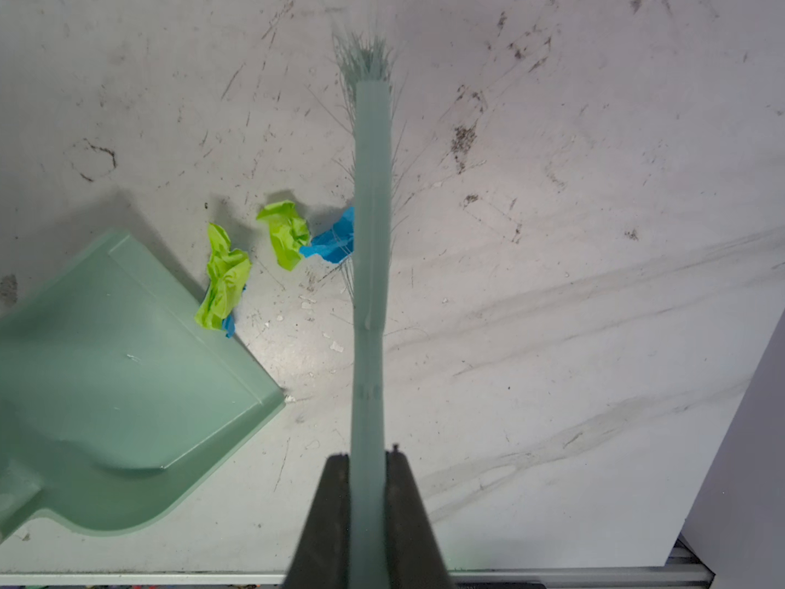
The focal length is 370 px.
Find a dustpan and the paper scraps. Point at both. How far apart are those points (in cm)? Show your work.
Dustpan: at (100, 388), depth ≈ 22.6 cm
Paper scraps: at (284, 232), depth ≈ 22.2 cm
Gap in the image plane ≈ 14.4 cm
Depth gap = 22.6 - 22.2 = 0.4 cm
Straight-line distance = √(gap in the image plane² + depth gap²) = √(14.4² + 0.4²) = 14.4 cm
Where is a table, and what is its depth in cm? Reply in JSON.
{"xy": [583, 229], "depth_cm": 27.2}
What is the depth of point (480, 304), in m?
0.269
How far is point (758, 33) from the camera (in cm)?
26.2
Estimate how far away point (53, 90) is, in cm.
18.9
